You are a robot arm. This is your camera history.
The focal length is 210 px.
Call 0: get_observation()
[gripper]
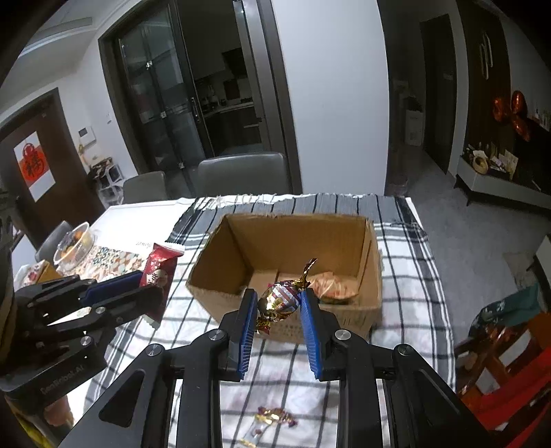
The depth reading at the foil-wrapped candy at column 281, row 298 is 12 cm.
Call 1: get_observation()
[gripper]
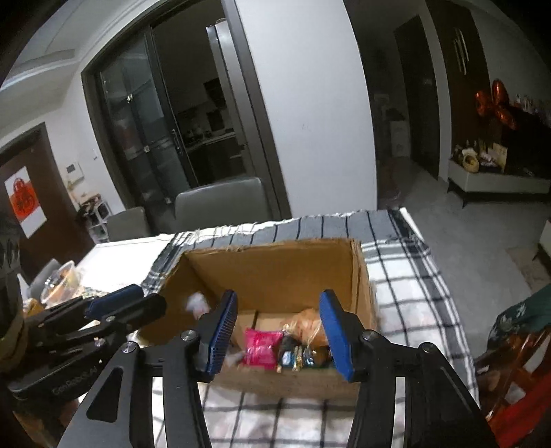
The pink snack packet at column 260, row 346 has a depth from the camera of 27 cm.
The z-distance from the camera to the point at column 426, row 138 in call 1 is 204 cm.
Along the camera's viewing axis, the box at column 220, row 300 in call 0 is 24 cm out.
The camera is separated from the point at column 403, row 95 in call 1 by 222 cm.
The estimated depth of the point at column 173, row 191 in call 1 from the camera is 163 cm.
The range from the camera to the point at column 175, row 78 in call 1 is 256 cm.
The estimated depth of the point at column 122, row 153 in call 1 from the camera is 144 cm.
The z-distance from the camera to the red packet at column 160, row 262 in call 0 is 13 cm.
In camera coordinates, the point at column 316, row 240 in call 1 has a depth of 24 cm.
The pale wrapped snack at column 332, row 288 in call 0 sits 31 cm from the camera.
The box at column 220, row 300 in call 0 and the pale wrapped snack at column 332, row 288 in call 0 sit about 17 cm from each other.
